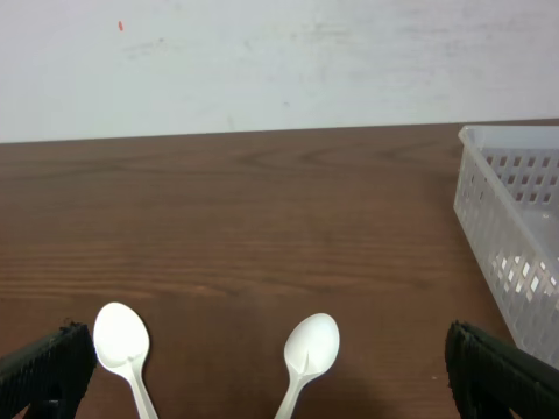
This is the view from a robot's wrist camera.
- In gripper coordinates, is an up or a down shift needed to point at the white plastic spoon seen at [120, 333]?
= down
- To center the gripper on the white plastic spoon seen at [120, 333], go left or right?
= left
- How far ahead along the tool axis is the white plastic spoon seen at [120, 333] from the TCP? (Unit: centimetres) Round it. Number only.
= 15
